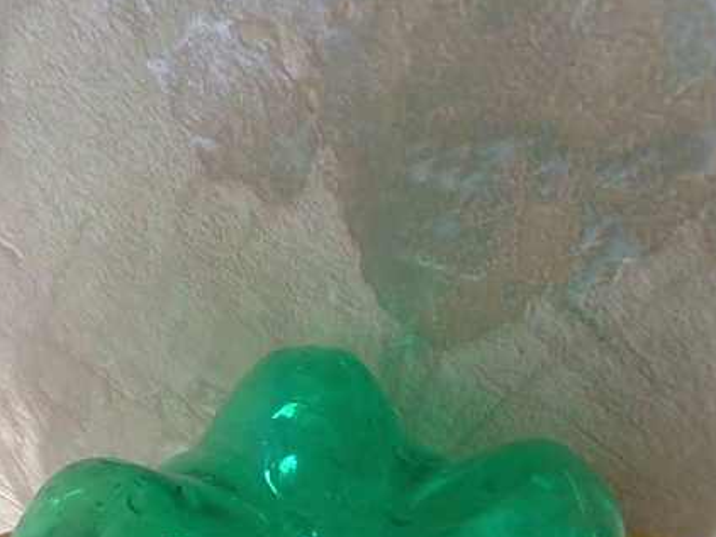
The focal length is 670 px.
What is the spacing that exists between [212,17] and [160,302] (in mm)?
38

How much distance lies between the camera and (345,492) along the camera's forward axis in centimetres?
6.0

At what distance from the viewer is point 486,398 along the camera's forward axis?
8.2 centimetres

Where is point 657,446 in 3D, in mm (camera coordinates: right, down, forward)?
(35, 21, 79)

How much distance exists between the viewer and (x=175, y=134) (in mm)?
73

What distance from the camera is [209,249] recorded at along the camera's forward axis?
0.262 feet

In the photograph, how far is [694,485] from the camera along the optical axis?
0.265ft

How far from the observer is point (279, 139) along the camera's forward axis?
7.0cm

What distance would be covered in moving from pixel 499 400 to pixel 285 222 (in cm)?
3.3

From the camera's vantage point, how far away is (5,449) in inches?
4.52

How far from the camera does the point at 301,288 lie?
0.08 meters

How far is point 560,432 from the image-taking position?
3.21 inches

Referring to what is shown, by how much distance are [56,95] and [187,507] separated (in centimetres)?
4.8

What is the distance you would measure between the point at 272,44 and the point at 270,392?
35 mm

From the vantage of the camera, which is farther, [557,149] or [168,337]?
[168,337]

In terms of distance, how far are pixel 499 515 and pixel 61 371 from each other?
7.1 cm

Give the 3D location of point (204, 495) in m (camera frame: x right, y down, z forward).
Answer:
(-0.014, 0.020, 0.058)

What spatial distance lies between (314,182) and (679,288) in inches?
1.52

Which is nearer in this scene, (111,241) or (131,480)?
(131,480)

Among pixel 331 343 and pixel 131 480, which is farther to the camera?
pixel 331 343

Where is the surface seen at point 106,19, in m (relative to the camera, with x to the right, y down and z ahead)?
(-0.026, -0.025, 0.068)
